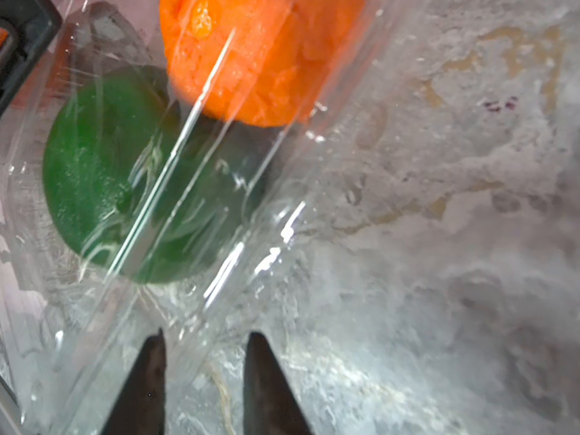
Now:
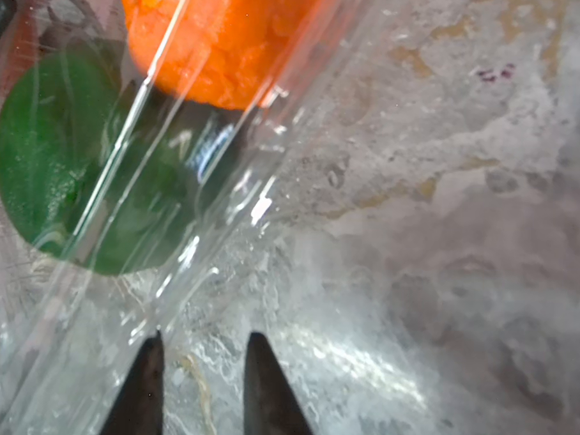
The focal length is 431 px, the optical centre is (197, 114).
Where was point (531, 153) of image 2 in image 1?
[532, 177]
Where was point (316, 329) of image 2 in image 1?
[333, 337]
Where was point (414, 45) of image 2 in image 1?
[426, 76]
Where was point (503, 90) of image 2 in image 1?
[507, 120]
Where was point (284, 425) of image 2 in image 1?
on the gripper
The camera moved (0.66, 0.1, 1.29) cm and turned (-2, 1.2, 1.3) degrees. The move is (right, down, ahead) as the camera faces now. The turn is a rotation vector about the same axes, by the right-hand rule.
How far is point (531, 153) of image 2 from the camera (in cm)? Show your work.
In image 1: (532, 177)
Lens distortion: small
With the camera's turn undone = (532, 177) rotated by (2, -1.2, -1.3) degrees = (518, 153)
Parallax in x = 518 - 531 = -13 px
Pixels from centre = 518 - 197 = 321 px
Depth = (focal length · move right - pixels from centre · move ahead) / parallax = (431 · 0.66 - 321 · 1.29) / (-13) = (284.46 - 414.09) / (-13) = -129.63 / (-13) = 10.0 cm
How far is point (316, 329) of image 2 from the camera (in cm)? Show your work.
In image 1: (333, 337)
Lens distortion: small, but non-square pixels can throw off triangulation
Depth by eye ≈ 12.9 cm
